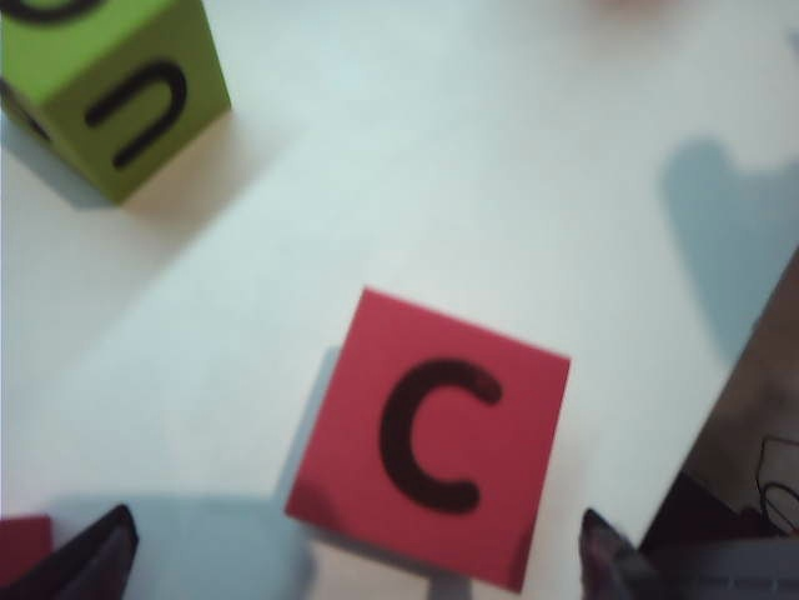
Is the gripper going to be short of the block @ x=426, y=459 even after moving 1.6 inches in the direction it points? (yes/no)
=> no
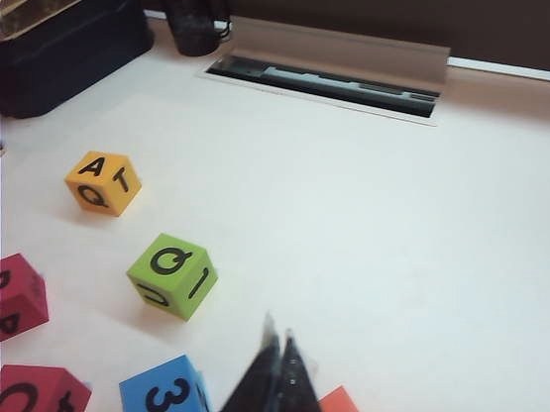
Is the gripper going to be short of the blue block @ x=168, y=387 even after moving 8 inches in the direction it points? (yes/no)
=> no
